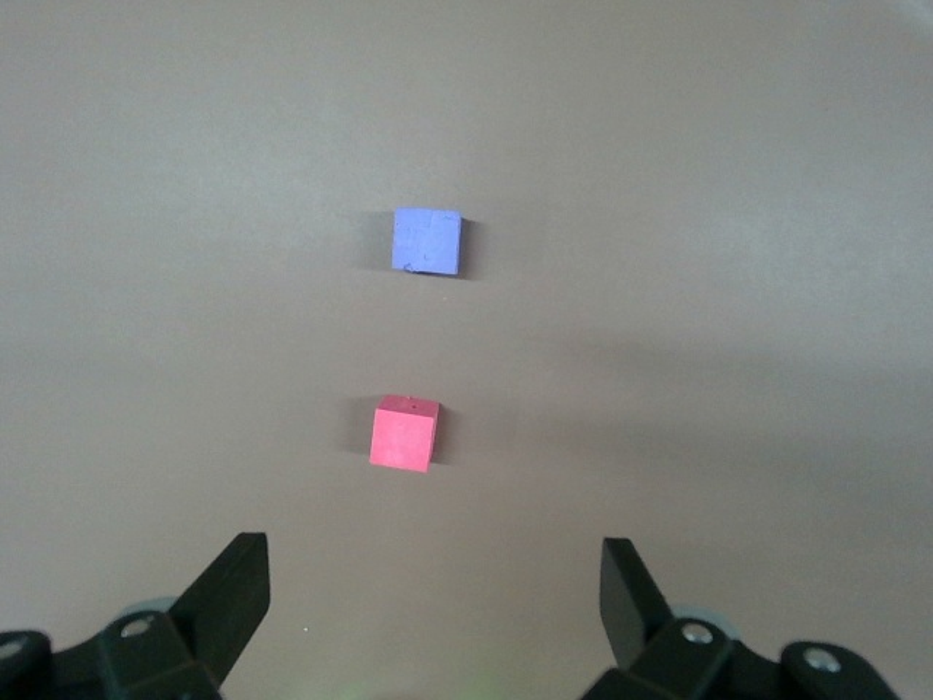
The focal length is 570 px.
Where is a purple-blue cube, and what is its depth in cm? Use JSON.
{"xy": [426, 244], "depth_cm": 53.6}
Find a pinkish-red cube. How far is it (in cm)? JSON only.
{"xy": [406, 422], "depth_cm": 56.6}
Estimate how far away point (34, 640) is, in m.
0.098
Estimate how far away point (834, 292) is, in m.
0.594
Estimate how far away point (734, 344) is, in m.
0.606
